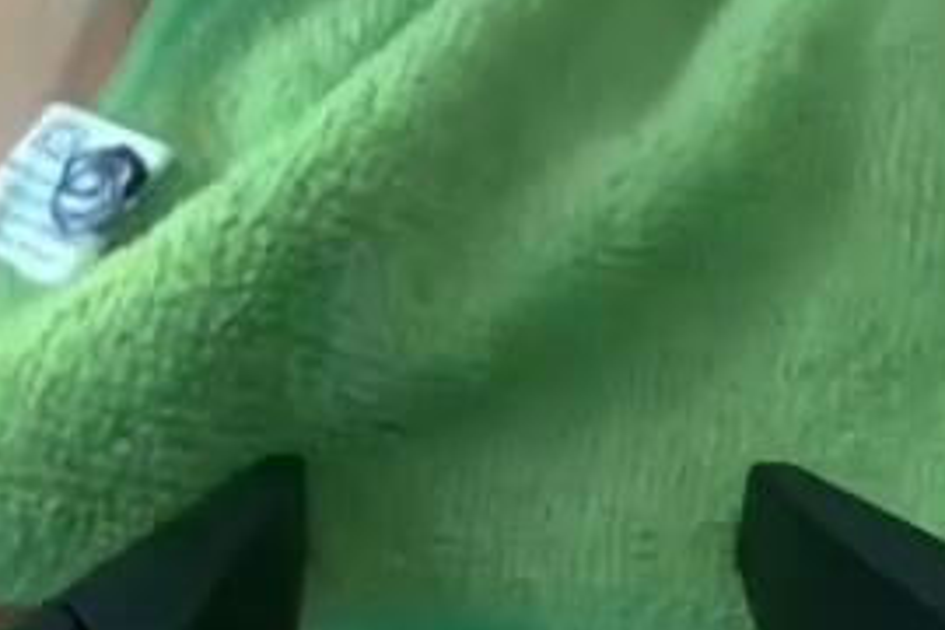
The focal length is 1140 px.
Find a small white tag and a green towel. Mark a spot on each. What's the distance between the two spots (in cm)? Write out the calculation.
Small white tag: at (78, 169), depth ≈ 11.7 cm
Green towel: at (841, 78), depth ≈ 12.4 cm
Offset across the image ≈ 8.2 cm
Depth offset = 12.4 − 11.7 = 0.7 cm
Distance = √(offset across the image² + depth offset²) = √(8.2² + 0.7²) = 8.2 cm
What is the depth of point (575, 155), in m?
0.12
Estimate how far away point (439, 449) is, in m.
0.12
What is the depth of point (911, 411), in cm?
11.8
